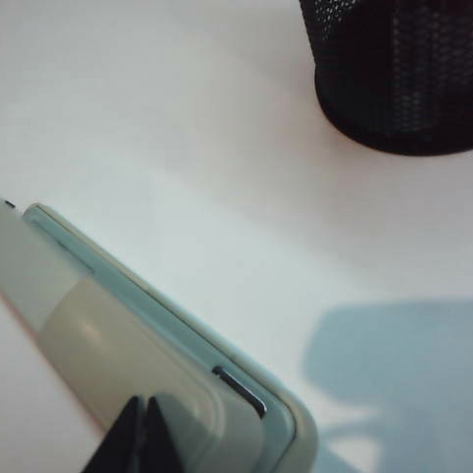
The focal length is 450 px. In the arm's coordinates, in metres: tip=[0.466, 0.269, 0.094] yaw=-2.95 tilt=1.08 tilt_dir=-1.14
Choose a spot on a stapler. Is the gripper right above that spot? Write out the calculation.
Stapler: pixel (130, 346)
Where the gripper would land: (162, 414)
Offset right in the picture ≈ -0.012 m
Offset up in the picture ≈ 0.017 m
Picture right, in the arm's axes = (cos(yaw), sin(yaw)) = (cos(-2.95), sin(-2.95)) = (-0.982, -0.190)
Picture up, in the arm's axes = (-sin(yaw), cos(yaw)) = (0.190, -0.982)
Move = offset right * picture right + offset up * picture up = -0.012 * (-0.982, -0.190) + 0.017 * (0.190, -0.982) = (0.015, -0.014) m
New position = tip + move = (0.466, 0.269) + (0.015, -0.014) = (0.481, 0.255) m
Length of the move = sqrt(0.015^2 + (-0.014)^2) = 0.021 m
Lined up (within 0.02 m)? 0.021 >= 0.02, so no
